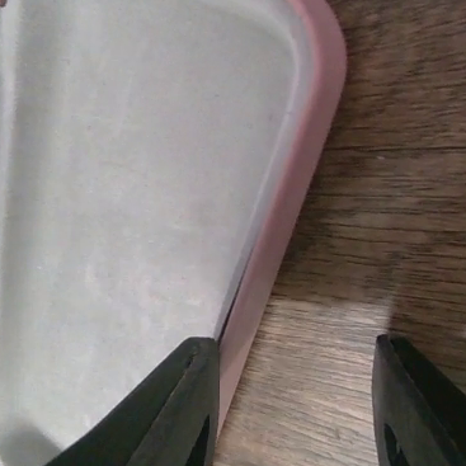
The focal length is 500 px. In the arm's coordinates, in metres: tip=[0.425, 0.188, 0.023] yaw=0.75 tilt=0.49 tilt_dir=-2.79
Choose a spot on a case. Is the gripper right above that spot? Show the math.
Case: at (108, 111)
Where the gripper would land: (317, 341)
Error right in the image ≈ -0.050 m
Error up in the image ≈ 0.046 m
Image right, in the arm's axes = (cos(yaw), sin(yaw)) = (cos(0.75), sin(0.75)) = (0.732, 0.682)
Image up, in the arm's axes = (-sin(yaw), cos(yaw)) = (-0.682, 0.732)
Move = error right × image right + error up × image up = -0.050 × (0.732, 0.682) + 0.046 × (-0.682, 0.732) = (-0.068, 0.000) m
New position = tip + move = (0.425, 0.188) + (-0.068, 0.000) = (0.357, 0.188) m
Length of the move = √((-0.068)² + 0.000²) = 0.068 m
Lined up (within 0.02 m)? 0.068 ≥ 0.02, so no
